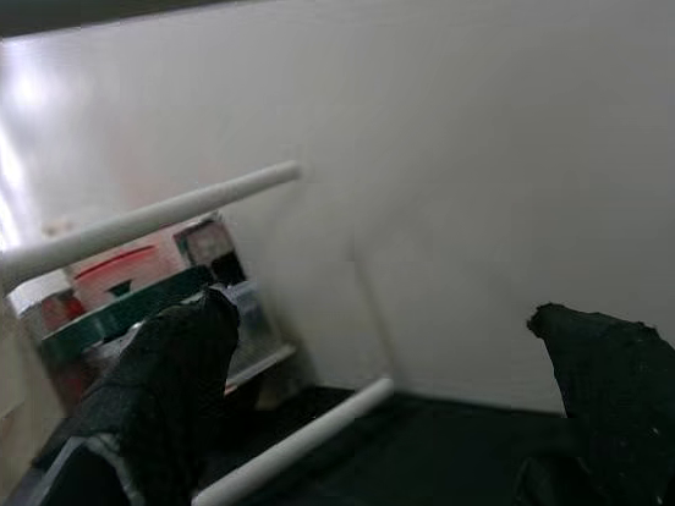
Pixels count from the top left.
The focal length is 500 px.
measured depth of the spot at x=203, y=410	86 millimetres
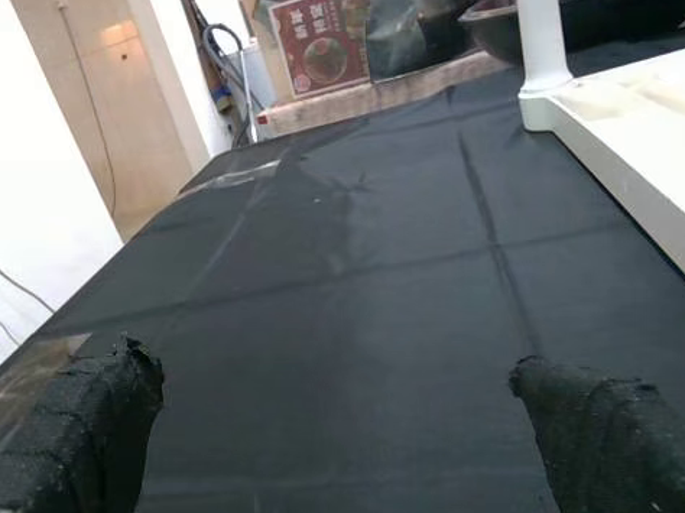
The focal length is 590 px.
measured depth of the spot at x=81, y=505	68 millimetres
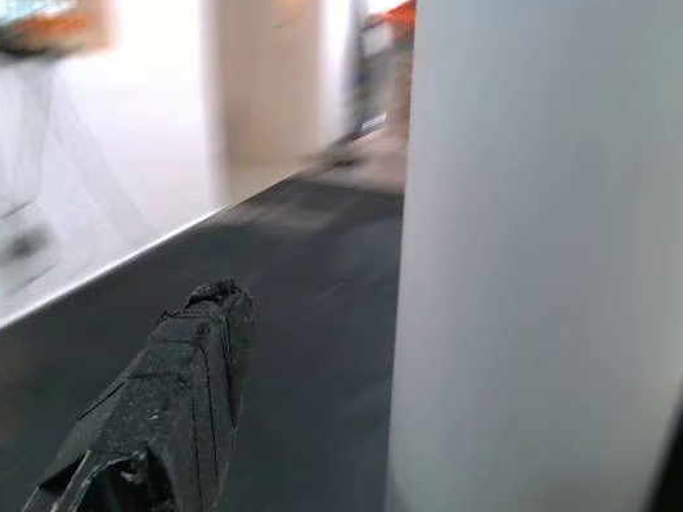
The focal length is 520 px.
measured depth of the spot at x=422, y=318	64 millimetres
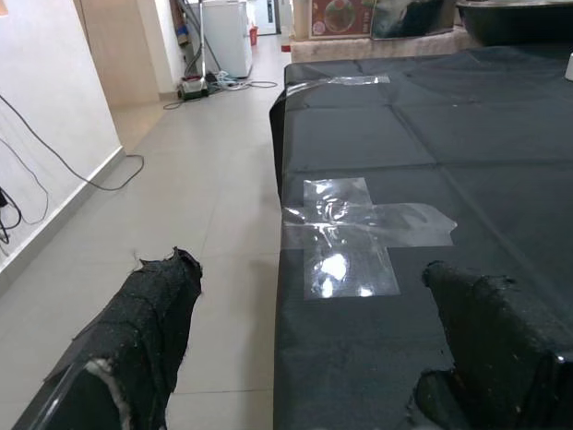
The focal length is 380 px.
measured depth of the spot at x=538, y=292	219 millimetres
